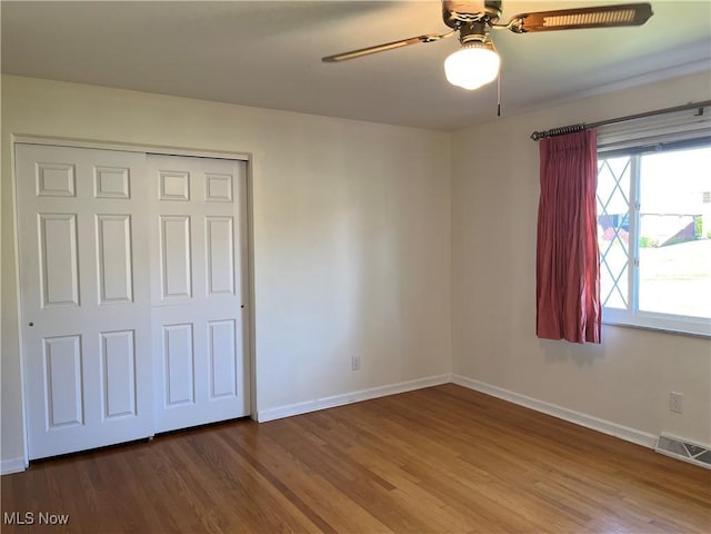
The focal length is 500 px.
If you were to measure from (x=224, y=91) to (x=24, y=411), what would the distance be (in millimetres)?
2398

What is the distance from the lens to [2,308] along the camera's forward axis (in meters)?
2.99

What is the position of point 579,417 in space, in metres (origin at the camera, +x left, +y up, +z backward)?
(-1.67, -1.13, -3.75)

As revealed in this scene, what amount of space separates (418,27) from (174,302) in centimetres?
247

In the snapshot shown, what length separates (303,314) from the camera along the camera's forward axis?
4098 mm

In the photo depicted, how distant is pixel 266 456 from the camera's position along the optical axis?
3.25 meters

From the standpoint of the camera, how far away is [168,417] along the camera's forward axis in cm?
365

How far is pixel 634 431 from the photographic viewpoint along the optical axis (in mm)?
3406

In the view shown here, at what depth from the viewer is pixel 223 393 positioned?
3865 mm

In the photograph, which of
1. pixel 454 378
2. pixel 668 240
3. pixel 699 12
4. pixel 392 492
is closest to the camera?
pixel 699 12

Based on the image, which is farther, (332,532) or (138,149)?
(138,149)

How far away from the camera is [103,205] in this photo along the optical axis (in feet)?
10.9

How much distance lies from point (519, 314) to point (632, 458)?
139cm

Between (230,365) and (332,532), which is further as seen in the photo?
(230,365)

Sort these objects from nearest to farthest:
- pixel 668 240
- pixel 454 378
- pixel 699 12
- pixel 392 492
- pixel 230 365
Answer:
pixel 699 12 → pixel 392 492 → pixel 668 240 → pixel 230 365 → pixel 454 378

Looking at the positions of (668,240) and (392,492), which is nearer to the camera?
(392,492)

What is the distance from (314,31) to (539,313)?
8.57ft

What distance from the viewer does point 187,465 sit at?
123 inches

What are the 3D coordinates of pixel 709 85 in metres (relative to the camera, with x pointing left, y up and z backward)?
(-2.09, 1.07, -2.96)

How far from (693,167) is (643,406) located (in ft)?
5.20

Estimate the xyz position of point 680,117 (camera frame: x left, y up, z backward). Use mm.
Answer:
(-2002, 921, -3092)

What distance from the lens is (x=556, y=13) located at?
1792 millimetres

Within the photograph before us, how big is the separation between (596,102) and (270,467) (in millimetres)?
3299
